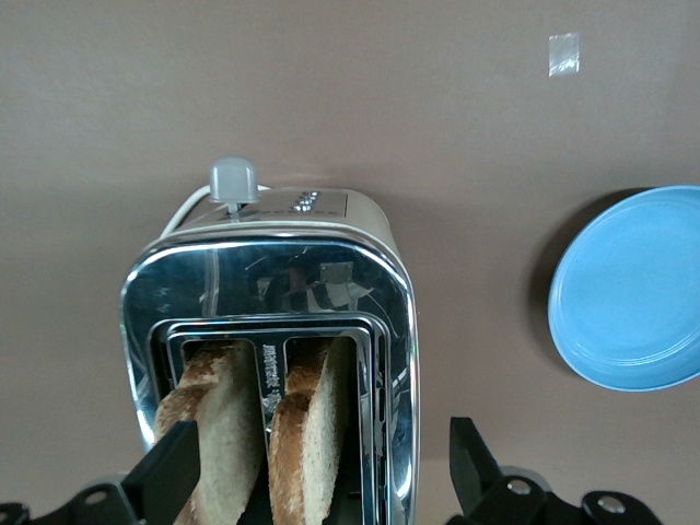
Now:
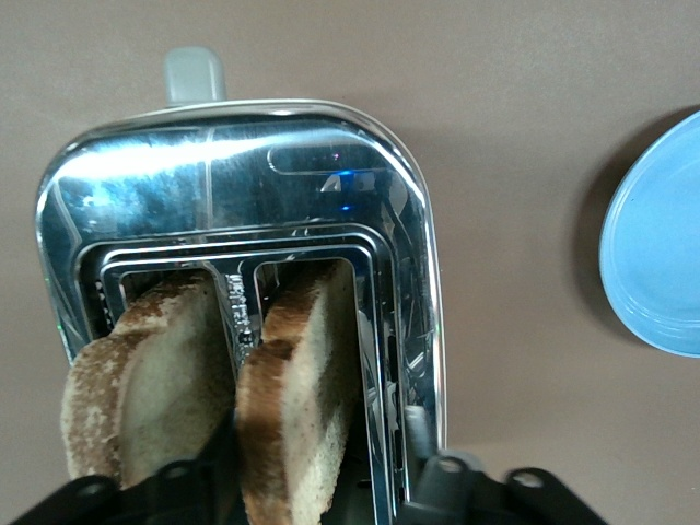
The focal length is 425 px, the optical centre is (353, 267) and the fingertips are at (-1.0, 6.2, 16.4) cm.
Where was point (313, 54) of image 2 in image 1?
[319, 132]
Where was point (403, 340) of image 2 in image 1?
[390, 393]
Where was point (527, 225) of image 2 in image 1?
[491, 278]
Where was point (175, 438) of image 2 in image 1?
[219, 464]
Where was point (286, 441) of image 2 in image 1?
[304, 469]
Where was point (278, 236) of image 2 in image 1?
[302, 318]
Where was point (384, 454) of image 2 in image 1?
[372, 474]
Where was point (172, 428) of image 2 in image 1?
[218, 456]
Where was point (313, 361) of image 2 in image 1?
[322, 407]
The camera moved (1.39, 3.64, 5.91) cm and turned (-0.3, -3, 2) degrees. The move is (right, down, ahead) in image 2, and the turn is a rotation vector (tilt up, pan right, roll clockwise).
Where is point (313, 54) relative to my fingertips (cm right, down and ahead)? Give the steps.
Same point in image 1: (319, 132)
Lens distortion: small
With the camera's turn undone = (319, 132) rotated by (0.3, 3, -2) degrees = (337, 131)
Parallax in y = 131 − 54 = 77 px
Pixels from centre = 131 − 267 = -136 px
Depth = (focal length × move down − pixels from centre × move ahead) ÷ parallax = (425 × 3.64 − (-136) × 5.91) ÷ 77 = (1547 − (-803.76)) ÷ 77 = 2350.76 ÷ 77 = 30.5 cm
Right of the camera = (x − centre x) × depth ÷ focal length = (313 − 353) × 30.5 ÷ 425 = -2.9 cm
Down from the camera = (y − centre y) × depth ÷ focal length = (54 − 267) × 30.5 ÷ 425 = -15.3 cm
Offset = (right, down, depth) − fingertips = (-2.9, -15.3, 30.5) − (-1.0, 6.2, 16.4) = (-1.9, -21.5, 14.1) cm
Between the fingers? no
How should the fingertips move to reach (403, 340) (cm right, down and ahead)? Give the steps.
Same point in image 1: (390, 393)
Lens distortion: small
With the camera's turn undone = (390, 393) rotated by (0.3, 3, -2) degrees = (417, 390)
Parallax in y = 390 − 340 = 50 px
Pixels from centre = 390 − 267 = 123 px
Depth = (focal length × move down − pixels from centre × move ahead) ÷ parallax = (425 × 3.64 − 123 × 5.91) ÷ 50 = (1547 − 726.93) ÷ 50 = 820.07 ÷ 50 = 16.4 cm
Right of the camera = (x − centre x) × depth ÷ focal length = (403 − 353) × 16.4 ÷ 425 = 1.9 cm
Down from the camera = (y − centre y) × depth ÷ focal length = (340 − 267) × 16.4 ÷ 425 = 2.8 cm
Offset = (right, down, depth) − fingertips = (1.9, 2.8, 16.4) − (-1.0, 6.2, 16.4) = (2.9, -3.4, 0.0) cm
Between the fingers? no
